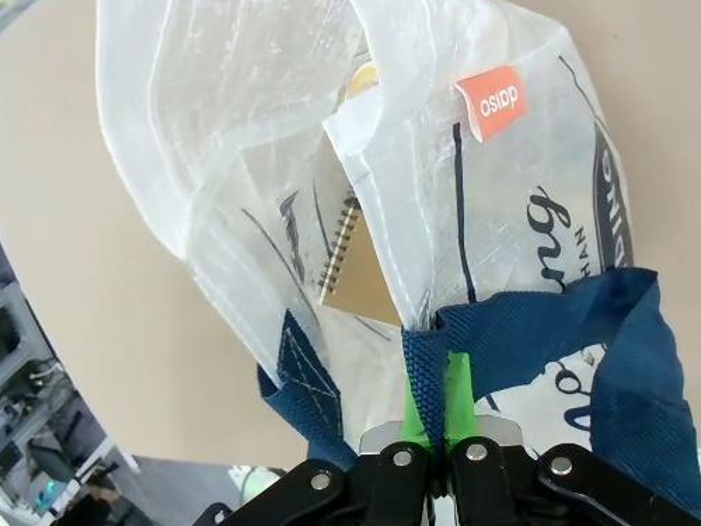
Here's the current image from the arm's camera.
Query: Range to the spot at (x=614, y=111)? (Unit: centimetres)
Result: 31.5 centimetres or so.
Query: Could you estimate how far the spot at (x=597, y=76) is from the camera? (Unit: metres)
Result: The depth is 0.308 metres.
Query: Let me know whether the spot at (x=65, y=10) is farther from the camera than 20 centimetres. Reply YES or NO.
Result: YES
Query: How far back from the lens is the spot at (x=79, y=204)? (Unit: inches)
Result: About 19.8 inches from the camera.
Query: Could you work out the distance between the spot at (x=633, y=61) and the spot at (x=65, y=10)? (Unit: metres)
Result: Best guess: 0.504 metres.
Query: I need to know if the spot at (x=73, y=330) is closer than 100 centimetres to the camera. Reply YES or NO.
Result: YES
